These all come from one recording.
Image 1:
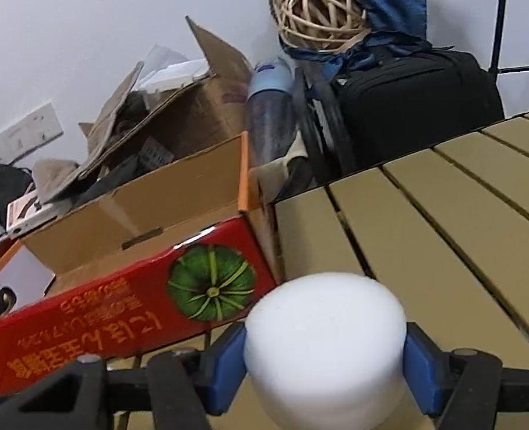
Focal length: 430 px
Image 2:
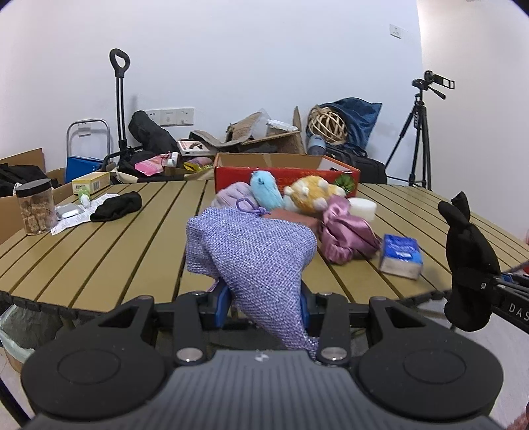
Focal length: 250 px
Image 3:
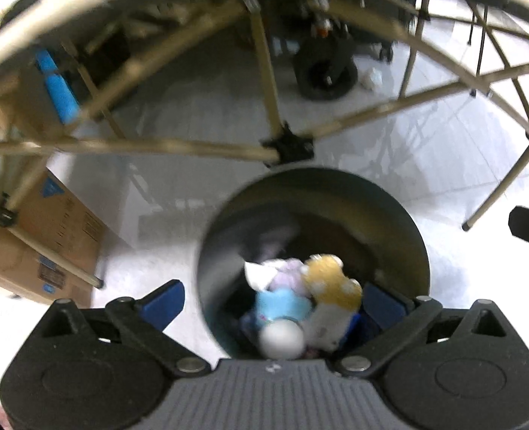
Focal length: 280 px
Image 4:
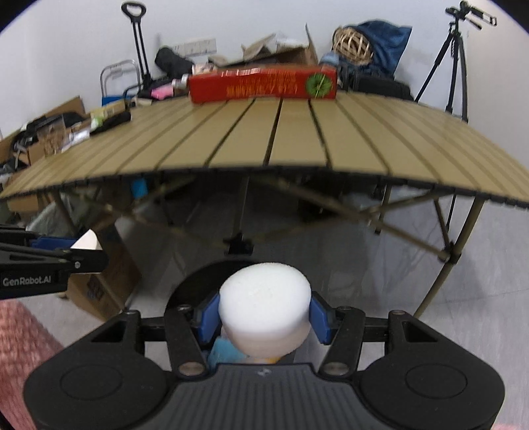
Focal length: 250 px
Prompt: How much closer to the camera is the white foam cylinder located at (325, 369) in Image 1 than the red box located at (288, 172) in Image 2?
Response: 40.4 cm

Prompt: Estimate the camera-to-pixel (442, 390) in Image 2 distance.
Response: 3.6 cm

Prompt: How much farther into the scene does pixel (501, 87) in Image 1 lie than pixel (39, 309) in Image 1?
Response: 66.1 cm

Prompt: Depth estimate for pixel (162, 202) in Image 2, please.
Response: 50.8 cm

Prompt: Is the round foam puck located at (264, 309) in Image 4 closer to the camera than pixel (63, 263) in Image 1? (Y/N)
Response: Y

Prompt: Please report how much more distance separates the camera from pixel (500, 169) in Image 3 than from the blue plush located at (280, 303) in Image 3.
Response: 20.2 cm

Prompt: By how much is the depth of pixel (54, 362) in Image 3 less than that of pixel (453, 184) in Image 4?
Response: 14.5 cm

